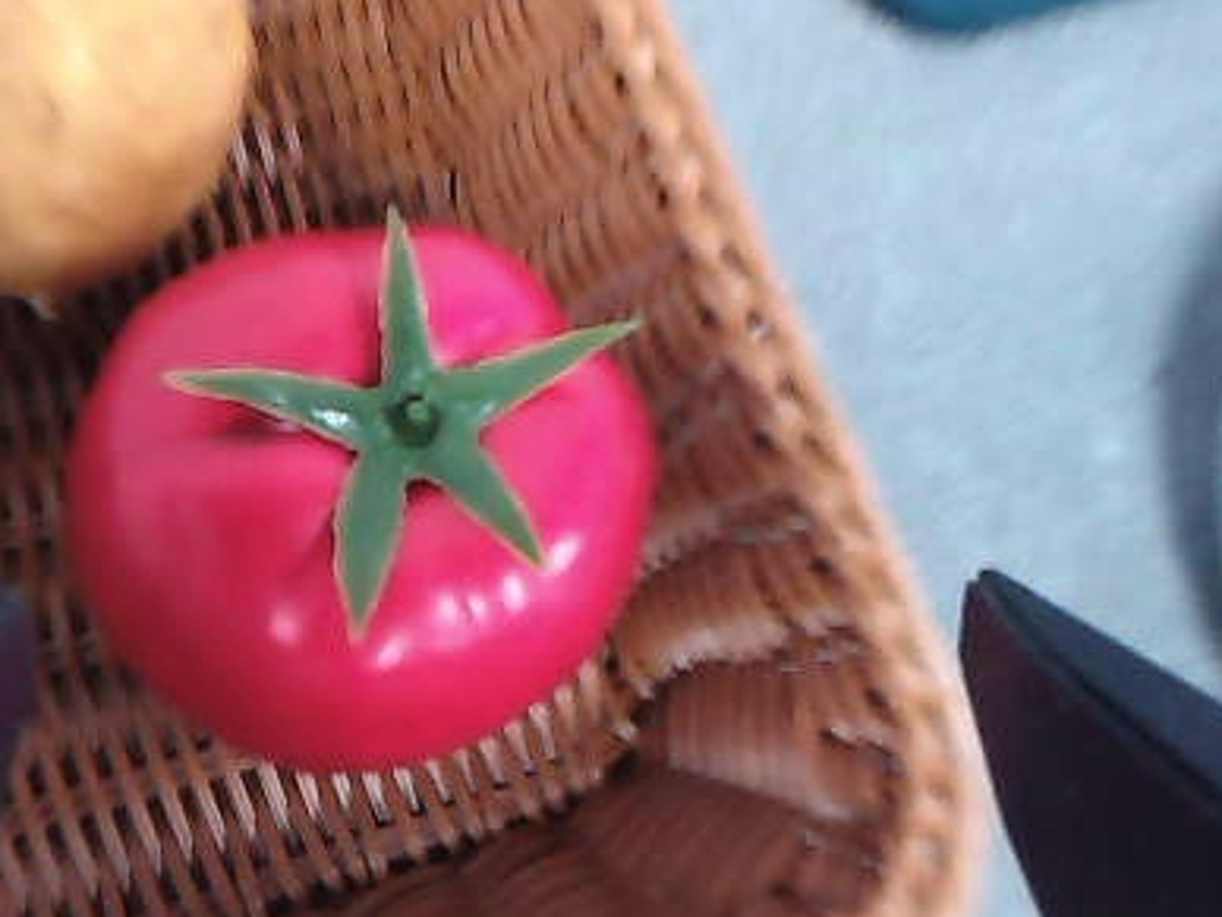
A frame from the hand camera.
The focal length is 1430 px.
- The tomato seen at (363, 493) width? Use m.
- 0.082 meters
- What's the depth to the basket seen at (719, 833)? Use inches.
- 8.5 inches
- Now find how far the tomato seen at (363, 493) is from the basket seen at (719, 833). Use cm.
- 8.2 centimeters
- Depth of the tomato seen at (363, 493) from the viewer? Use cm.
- 18.2 centimeters
